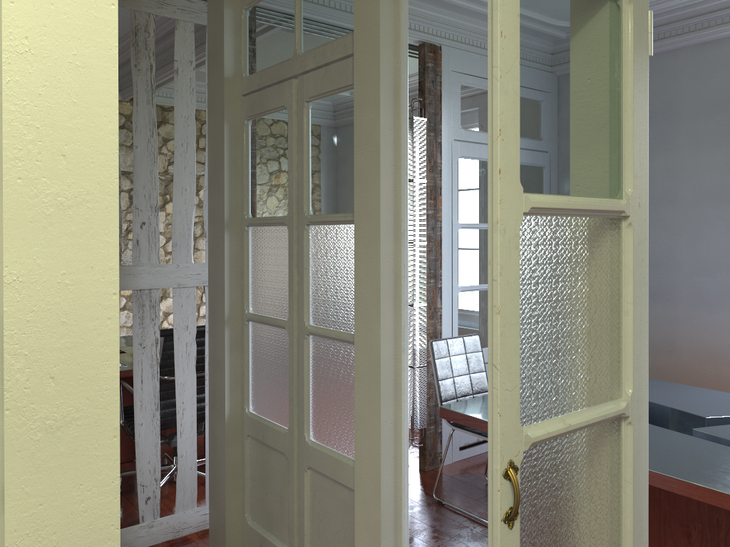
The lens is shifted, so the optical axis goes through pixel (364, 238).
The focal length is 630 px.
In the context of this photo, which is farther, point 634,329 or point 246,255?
point 246,255

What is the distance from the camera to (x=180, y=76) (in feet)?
10.4

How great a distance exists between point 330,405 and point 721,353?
291cm

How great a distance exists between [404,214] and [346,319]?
49 cm

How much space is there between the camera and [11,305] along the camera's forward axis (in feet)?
1.84

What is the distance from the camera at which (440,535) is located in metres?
3.23

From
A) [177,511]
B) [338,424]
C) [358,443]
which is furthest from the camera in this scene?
[177,511]

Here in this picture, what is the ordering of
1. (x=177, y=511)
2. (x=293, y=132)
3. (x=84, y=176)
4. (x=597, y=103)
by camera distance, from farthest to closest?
(x=177, y=511) → (x=293, y=132) → (x=597, y=103) → (x=84, y=176)

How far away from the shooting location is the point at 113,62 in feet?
2.02

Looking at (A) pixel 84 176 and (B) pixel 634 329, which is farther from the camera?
(B) pixel 634 329

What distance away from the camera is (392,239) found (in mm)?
2014

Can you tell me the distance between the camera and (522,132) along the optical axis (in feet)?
3.79

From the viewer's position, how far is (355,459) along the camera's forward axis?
2092mm

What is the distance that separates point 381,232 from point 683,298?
3.06 metres

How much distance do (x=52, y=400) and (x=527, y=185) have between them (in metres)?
0.86

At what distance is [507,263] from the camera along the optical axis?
43.6 inches

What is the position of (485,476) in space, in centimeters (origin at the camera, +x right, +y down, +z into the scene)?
(75, 148, 392)

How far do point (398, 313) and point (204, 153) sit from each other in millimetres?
4705

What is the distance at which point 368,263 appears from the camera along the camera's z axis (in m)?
2.03

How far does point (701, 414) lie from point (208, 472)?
8.13 ft

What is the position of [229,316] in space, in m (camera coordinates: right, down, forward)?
(-0.61, 0.36, 2.87)

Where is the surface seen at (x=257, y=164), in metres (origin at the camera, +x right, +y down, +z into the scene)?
(-0.48, -0.33, 2.80)

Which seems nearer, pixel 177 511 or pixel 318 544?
pixel 318 544
